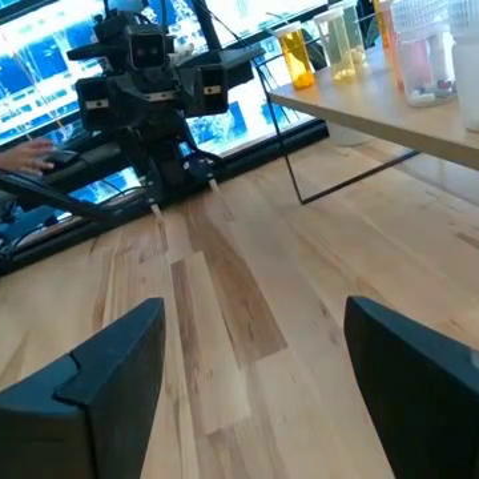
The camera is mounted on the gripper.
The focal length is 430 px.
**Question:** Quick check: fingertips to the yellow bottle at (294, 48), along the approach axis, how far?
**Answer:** Approximately 39.3cm.

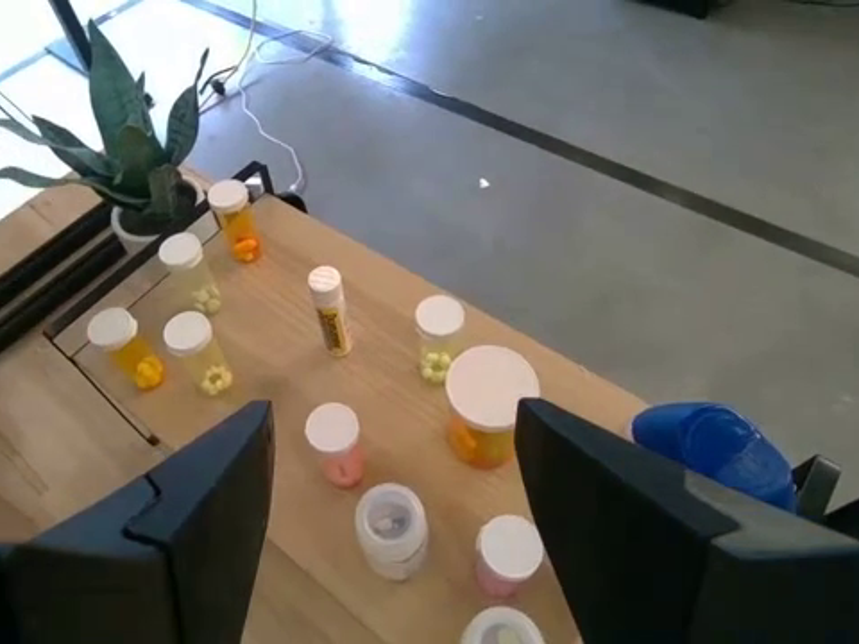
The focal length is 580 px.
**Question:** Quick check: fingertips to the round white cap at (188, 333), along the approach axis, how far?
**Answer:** Approximately 21.2cm.

